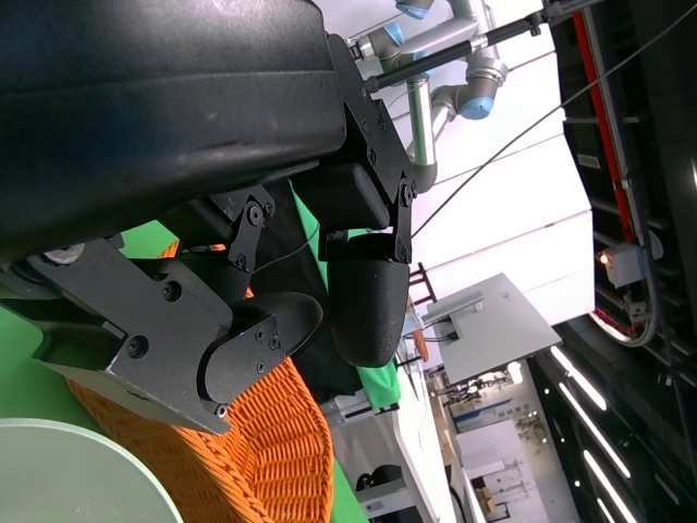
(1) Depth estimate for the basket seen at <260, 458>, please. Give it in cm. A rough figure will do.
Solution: 46
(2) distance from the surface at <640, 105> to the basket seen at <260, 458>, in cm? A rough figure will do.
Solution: 380
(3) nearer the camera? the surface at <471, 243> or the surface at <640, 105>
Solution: surface at <471, 243>
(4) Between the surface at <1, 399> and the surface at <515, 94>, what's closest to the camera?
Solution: surface at <1, 399>
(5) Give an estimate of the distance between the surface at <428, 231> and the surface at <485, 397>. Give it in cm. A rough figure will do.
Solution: 333
